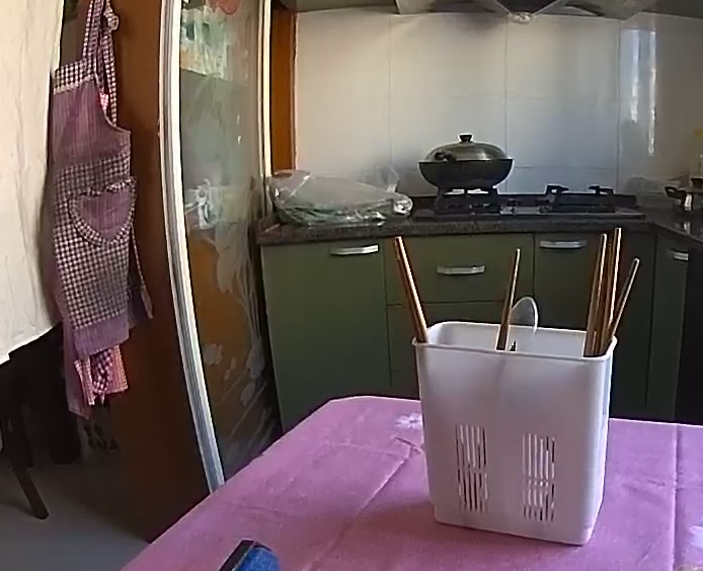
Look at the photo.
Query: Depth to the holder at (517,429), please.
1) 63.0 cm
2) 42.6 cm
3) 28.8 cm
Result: 2
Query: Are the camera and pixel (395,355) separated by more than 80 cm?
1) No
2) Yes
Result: 2
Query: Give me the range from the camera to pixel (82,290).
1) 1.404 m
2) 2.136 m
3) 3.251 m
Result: 1
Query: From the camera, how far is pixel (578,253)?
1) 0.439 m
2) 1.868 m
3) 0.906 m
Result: 2
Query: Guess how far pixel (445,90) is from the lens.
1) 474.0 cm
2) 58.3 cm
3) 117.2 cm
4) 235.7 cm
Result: 4
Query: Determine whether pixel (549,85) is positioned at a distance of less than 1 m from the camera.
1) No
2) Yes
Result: 1
